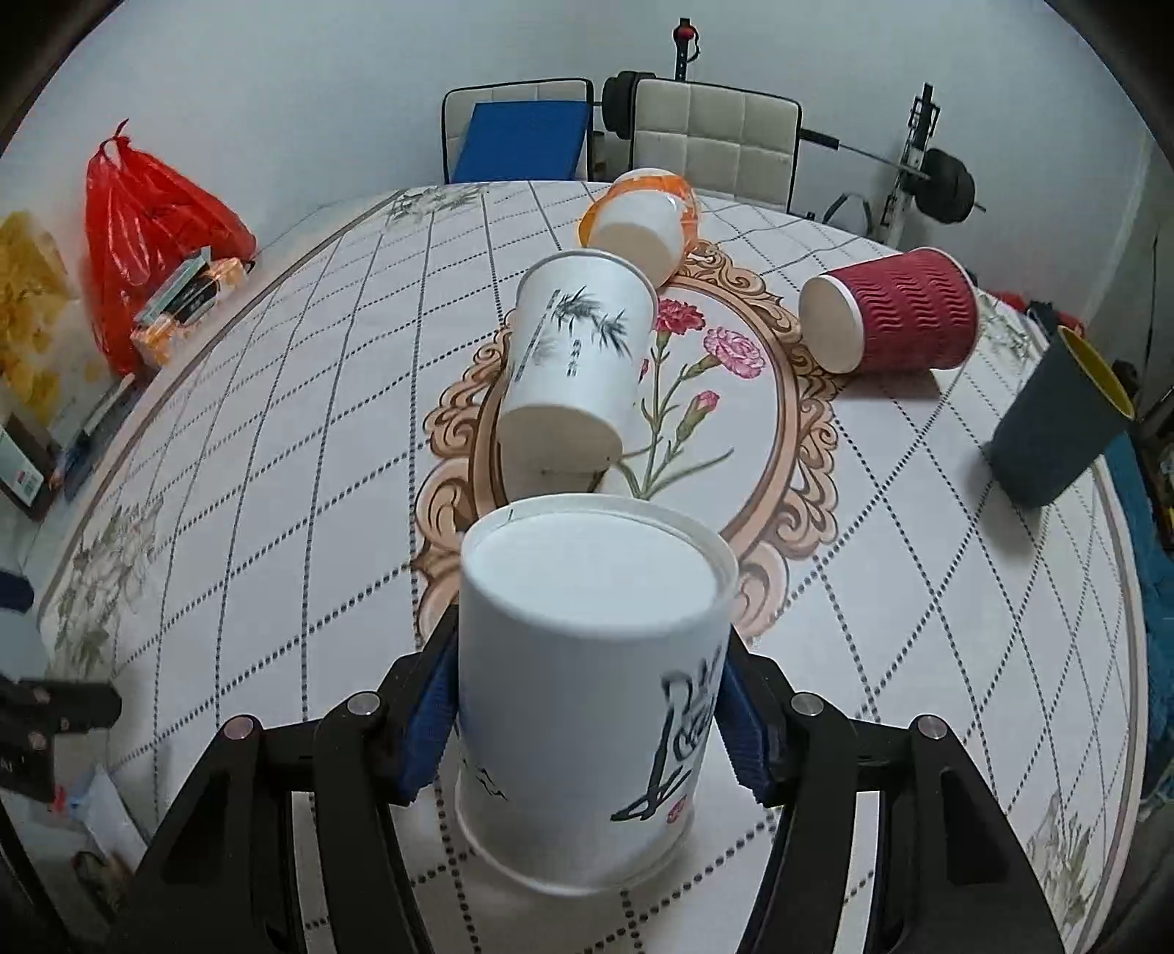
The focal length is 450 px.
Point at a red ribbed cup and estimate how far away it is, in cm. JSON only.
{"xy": [887, 315], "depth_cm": 20.3}
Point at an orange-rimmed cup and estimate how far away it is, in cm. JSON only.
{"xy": [637, 221], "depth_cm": 24.9}
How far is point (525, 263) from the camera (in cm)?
33.6
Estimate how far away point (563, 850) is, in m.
0.08
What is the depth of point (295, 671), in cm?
16.4
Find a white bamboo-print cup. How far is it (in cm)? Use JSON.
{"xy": [572, 368], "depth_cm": 17.4}
